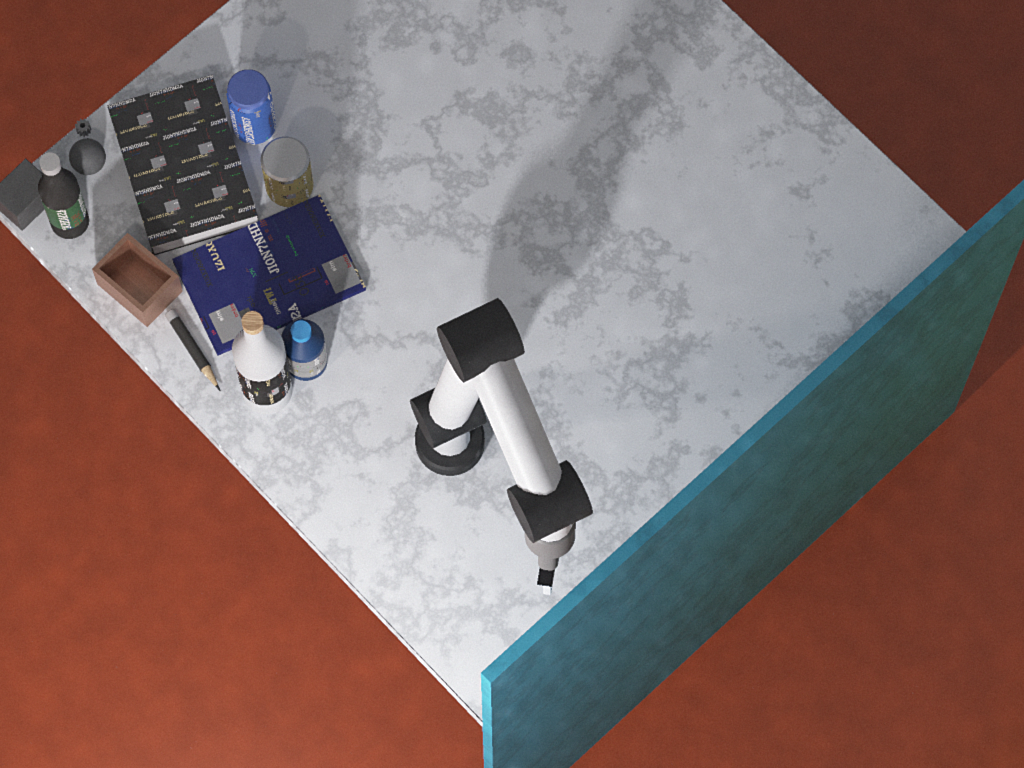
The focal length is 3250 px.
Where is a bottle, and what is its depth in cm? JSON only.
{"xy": [261, 365], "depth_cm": 470.5}
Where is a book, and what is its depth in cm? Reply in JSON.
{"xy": [269, 272], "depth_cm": 495.2}
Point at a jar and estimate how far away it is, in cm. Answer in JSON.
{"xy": [251, 106], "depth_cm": 490.3}
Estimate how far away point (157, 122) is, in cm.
501.0
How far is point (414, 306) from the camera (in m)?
4.948
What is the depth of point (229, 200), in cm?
496.7
